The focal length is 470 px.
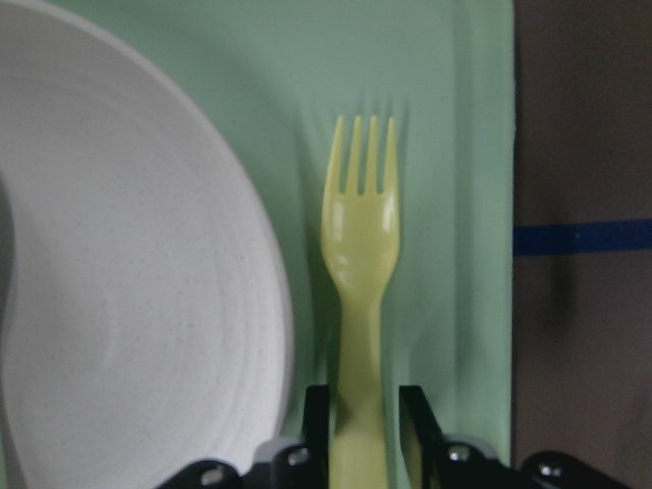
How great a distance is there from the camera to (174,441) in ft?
0.546

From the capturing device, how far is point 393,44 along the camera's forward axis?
15.6cm

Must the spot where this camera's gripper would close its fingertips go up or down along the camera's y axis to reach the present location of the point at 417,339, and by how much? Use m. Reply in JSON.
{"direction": "up", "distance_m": 0.025}

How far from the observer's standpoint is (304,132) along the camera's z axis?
6.30 inches

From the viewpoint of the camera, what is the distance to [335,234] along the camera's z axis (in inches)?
6.24

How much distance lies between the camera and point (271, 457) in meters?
0.114

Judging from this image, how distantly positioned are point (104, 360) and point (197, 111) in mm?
92

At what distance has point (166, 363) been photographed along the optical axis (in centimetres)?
16.5

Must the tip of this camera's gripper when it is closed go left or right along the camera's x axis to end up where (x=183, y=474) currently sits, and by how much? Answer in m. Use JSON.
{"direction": "left", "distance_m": 0.047}

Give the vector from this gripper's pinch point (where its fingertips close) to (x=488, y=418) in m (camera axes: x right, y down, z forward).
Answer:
(0.044, 0.003, 0.005)

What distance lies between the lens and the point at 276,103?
15.9cm

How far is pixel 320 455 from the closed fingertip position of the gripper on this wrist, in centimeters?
4.9

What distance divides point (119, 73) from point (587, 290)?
17.0cm

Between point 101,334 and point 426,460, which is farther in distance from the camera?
point 101,334

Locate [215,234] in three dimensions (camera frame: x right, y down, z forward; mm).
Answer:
(-37, -4, 158)

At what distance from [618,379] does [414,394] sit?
0.261 feet

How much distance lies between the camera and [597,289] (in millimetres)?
163

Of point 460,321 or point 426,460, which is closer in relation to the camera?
point 426,460

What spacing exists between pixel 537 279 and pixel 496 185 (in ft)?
0.118

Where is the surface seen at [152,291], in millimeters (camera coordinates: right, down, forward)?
(-60, 16, 163)

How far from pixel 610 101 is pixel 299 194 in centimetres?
10.9

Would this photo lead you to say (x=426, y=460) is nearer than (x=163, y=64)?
Yes

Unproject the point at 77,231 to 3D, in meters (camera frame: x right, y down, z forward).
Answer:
(-0.085, -0.005, 0.161)

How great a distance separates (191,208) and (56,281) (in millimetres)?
54

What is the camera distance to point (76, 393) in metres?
0.168
